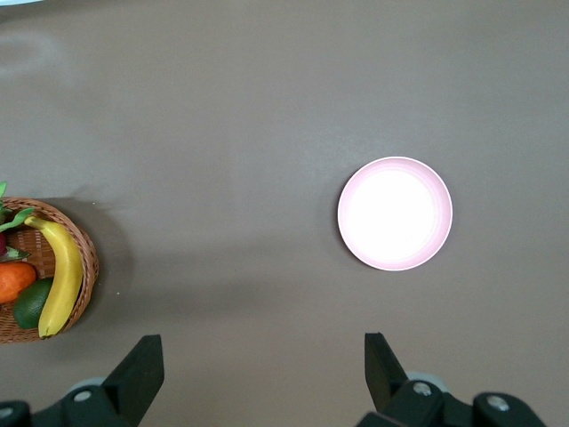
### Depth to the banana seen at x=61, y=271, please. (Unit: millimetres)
Estimated at 566 millimetres.

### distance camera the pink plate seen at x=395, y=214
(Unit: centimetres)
60.6 centimetres.

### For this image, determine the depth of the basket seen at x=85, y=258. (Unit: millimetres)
About 561 millimetres.

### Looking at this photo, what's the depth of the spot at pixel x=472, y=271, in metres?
About 0.613 metres.

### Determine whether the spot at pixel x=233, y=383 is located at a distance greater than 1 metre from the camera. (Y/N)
N

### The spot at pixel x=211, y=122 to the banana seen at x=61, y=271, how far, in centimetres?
Best guess: 35.5 centimetres.

